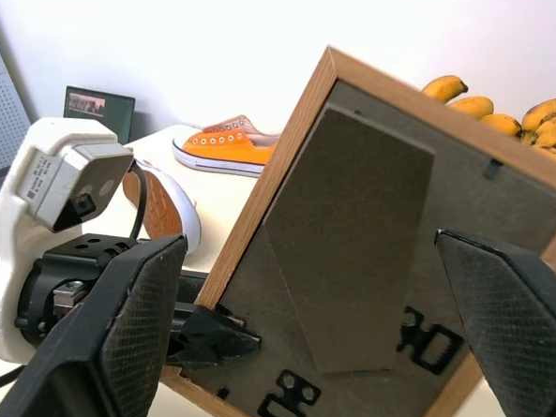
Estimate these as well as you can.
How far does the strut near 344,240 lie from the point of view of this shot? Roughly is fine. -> Close to 0.16 meters.
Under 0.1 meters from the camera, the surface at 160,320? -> yep
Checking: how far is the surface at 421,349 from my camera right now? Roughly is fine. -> That's 0.17 meters.
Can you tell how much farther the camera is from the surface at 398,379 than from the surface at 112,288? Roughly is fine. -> The surface at 398,379 is farther by 0.10 meters.
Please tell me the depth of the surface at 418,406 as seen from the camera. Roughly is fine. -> It's about 0.17 meters away.
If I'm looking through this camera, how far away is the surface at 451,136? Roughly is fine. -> Depth: 0.15 meters.
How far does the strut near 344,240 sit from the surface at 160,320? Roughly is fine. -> Approximately 0.09 meters.
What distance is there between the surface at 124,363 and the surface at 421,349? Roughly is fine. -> Around 0.14 meters.
